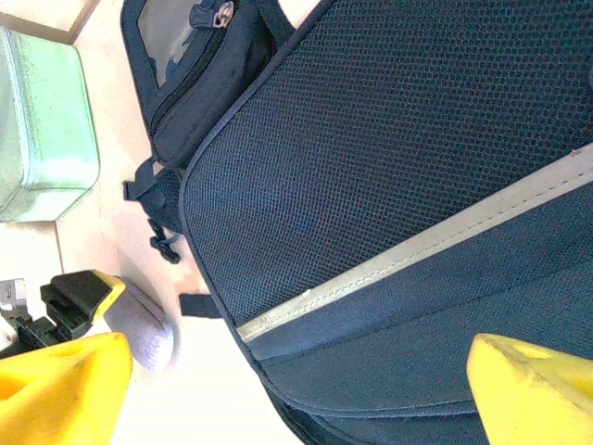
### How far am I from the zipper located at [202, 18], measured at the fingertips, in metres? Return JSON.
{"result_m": 0.208}

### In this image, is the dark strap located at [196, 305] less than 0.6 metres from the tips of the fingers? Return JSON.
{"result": true}

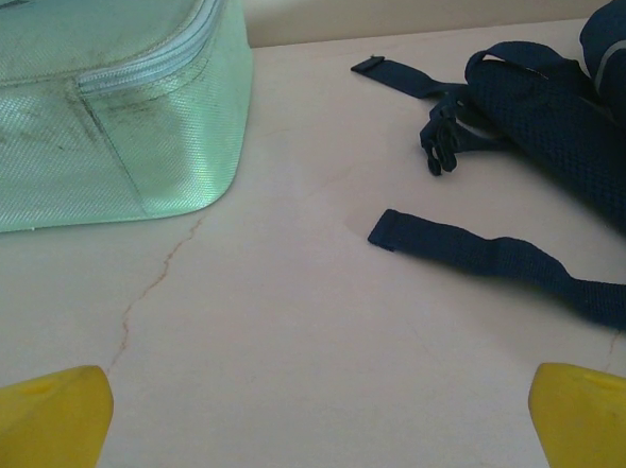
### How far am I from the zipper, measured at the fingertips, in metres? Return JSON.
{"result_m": 0.164}

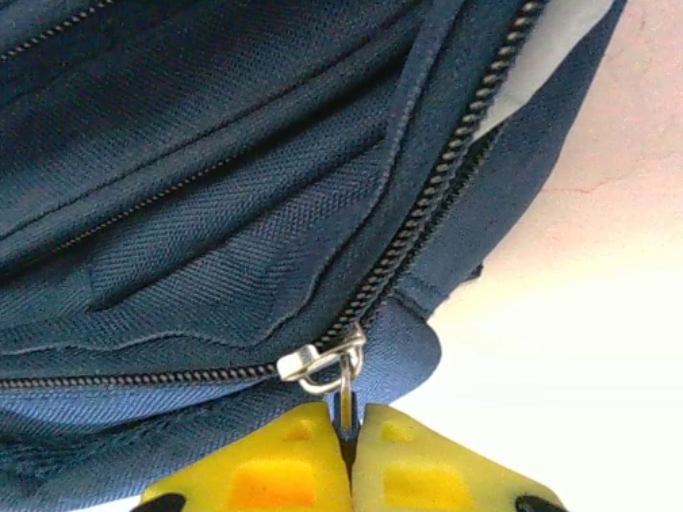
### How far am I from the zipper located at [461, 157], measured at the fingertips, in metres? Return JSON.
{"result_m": 0.053}

